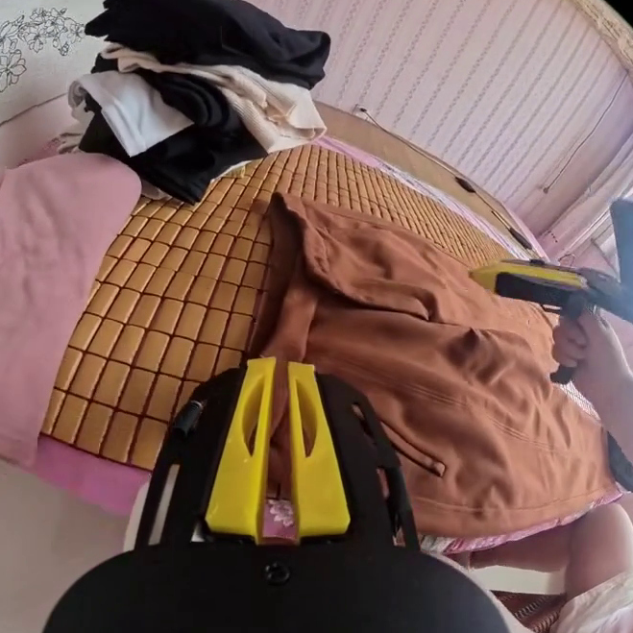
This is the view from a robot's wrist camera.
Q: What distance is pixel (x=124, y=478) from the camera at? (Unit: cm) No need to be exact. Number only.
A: 15
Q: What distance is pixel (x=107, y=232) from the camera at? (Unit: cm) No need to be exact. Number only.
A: 23
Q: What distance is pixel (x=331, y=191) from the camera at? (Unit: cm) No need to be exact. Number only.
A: 54
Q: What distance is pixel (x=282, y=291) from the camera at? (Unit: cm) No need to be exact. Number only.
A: 30
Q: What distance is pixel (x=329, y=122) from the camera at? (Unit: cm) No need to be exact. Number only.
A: 109
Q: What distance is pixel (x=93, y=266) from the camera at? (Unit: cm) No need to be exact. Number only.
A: 21
